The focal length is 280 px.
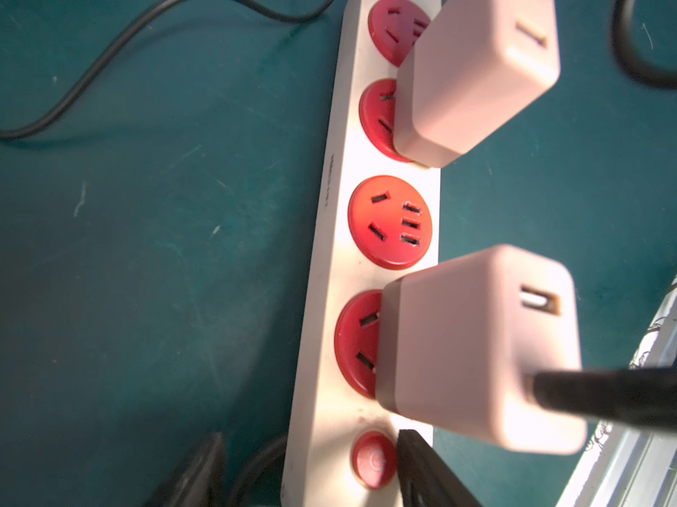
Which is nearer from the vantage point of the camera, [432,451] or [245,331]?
[432,451]

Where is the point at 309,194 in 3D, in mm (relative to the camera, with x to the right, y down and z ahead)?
(-15, -26, 137)

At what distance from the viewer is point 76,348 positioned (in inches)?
3.62

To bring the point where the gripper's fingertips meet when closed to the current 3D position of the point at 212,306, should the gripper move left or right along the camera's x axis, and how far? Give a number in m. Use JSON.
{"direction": "left", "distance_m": 0.043}

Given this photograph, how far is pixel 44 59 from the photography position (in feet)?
0.350

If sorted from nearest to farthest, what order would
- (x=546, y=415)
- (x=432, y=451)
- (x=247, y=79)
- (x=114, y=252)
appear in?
1. (x=546, y=415)
2. (x=432, y=451)
3. (x=114, y=252)
4. (x=247, y=79)

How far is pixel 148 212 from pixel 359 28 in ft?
0.381

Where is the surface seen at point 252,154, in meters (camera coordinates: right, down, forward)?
(-0.040, -0.043, 0.130)

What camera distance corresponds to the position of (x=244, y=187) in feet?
0.413

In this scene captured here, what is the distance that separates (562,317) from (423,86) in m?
0.081

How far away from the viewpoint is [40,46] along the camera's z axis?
107mm

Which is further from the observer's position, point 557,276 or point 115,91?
point 115,91

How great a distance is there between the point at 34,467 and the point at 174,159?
4.53 inches

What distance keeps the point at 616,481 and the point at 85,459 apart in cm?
26.9

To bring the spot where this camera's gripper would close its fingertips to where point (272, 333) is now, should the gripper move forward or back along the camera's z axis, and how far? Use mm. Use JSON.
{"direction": "forward", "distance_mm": 26}

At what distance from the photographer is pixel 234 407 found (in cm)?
10.7

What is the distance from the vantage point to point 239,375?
11.0 centimetres

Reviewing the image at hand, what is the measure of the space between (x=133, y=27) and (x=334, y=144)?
95mm

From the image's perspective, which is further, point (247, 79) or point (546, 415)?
point (247, 79)

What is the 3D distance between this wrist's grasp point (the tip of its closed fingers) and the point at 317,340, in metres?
0.028

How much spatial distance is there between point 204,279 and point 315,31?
13.4 centimetres

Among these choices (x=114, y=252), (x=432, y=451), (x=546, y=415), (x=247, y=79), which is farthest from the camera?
(x=247, y=79)

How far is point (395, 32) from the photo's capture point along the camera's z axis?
13.3 cm

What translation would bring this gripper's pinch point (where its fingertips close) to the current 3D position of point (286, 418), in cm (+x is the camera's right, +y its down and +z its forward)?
(-1.3, 0.9, 2.1)

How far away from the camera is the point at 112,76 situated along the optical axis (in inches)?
4.52

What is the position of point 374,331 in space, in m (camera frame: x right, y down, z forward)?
(0.012, 0.025, 0.096)

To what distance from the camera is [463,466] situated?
140 mm
